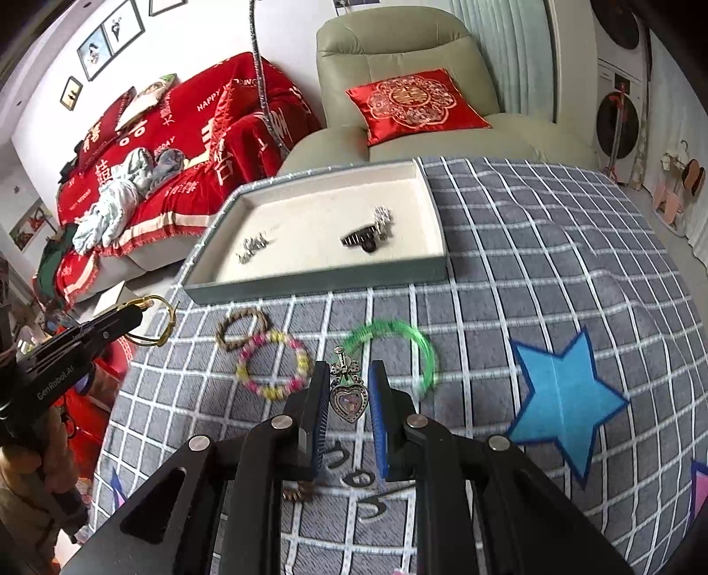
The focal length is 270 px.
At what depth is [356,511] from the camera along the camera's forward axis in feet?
0.48

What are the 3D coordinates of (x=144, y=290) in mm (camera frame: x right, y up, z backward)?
(-1281, 75, -1384)

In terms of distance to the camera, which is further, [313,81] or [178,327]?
[313,81]

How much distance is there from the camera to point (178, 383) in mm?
244

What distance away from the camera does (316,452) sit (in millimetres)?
66

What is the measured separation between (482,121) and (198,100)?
4.772ft

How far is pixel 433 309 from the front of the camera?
230 millimetres

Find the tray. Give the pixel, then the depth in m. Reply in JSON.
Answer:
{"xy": [319, 277], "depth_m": 0.251}

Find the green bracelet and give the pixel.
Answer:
(398, 350)

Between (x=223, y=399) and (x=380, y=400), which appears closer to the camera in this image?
(x=380, y=400)

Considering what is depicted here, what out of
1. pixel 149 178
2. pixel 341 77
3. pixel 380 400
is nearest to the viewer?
pixel 380 400

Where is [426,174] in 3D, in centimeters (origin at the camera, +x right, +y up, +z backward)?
(12.3, 19.8, -37.5)

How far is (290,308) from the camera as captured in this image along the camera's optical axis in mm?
269

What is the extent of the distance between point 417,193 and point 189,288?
1.032ft

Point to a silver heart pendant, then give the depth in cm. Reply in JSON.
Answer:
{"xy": [348, 400], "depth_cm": 12.1}

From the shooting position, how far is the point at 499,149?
561mm

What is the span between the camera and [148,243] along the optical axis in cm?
103.6

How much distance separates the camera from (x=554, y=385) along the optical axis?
6.28 inches

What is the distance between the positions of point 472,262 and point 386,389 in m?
0.21

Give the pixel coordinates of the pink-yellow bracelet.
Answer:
(272, 367)

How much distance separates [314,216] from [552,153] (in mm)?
702

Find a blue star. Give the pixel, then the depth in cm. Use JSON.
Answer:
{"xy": [564, 398], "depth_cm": 15.0}
